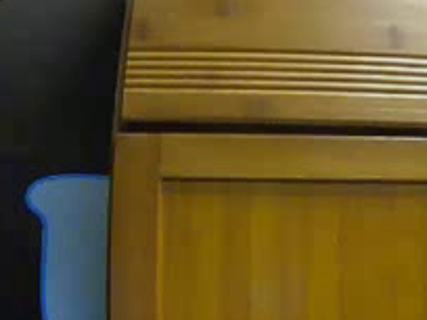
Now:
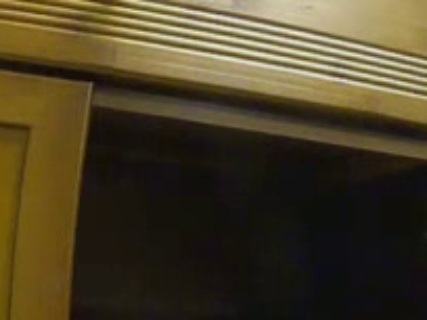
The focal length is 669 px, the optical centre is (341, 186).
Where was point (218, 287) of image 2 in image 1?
out of view
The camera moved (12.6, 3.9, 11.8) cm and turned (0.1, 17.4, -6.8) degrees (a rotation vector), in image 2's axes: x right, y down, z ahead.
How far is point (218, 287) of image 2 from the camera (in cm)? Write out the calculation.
Match in image 1: out of view, so can't triangulate
Depth by eye ~ 75.1 cm
